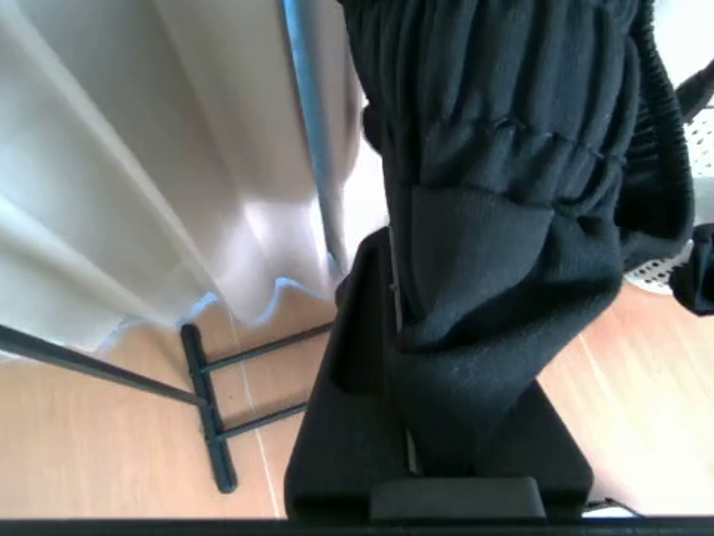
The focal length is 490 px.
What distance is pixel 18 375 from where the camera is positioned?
48.79 inches

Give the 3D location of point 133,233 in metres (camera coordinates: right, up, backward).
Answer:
(-0.370, 0.058, -0.813)

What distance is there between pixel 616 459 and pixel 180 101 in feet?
3.89

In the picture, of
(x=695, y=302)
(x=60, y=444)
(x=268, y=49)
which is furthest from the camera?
(x=60, y=444)

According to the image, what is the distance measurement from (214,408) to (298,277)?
37.3cm

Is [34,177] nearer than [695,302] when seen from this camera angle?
Yes

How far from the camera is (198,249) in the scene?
0.87m

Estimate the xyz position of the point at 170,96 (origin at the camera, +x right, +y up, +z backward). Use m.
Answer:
(-0.220, 0.203, -0.577)

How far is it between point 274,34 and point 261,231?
46.3 cm

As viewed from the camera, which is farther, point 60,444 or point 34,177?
point 60,444

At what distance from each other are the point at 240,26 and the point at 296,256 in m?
0.61

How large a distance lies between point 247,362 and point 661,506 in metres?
1.03

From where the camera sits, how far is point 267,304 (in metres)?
1.24

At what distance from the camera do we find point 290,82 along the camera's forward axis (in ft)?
1.93

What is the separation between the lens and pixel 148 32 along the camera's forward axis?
49.8cm

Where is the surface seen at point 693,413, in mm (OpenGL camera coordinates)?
(832, -359, -1158)

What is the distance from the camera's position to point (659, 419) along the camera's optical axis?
115.6 centimetres

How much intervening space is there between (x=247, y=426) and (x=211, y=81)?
840 millimetres

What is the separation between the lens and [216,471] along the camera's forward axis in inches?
44.29

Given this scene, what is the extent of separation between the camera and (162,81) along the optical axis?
557 millimetres

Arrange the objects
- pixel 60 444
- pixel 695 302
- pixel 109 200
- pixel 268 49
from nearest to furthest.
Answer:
pixel 268 49 < pixel 109 200 < pixel 695 302 < pixel 60 444

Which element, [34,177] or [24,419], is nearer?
[34,177]

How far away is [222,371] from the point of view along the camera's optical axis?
3.997 feet
